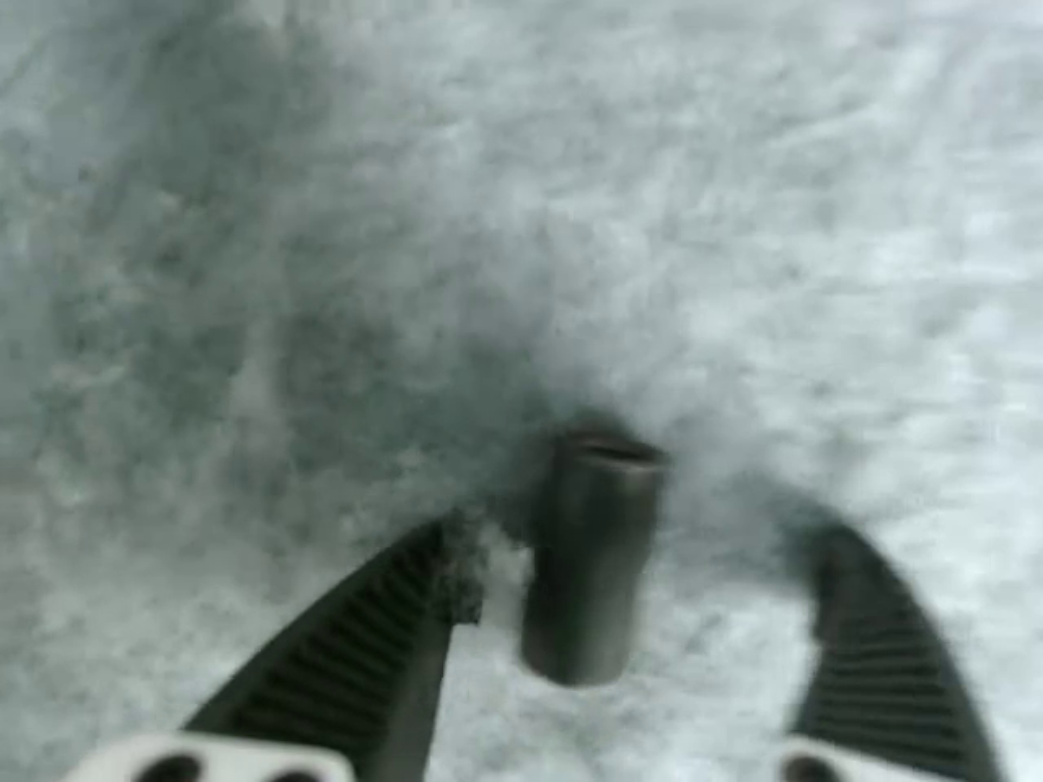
Input: What's your best estimate of how long the dark sleeve seen at x=590, y=556 is? (Unit: centimeters) Number only.
Output: 3.7
Input: the dark sleeve seen at x=590, y=556 how wide
(Unit: centimeters) Number only.
Output: 1.6
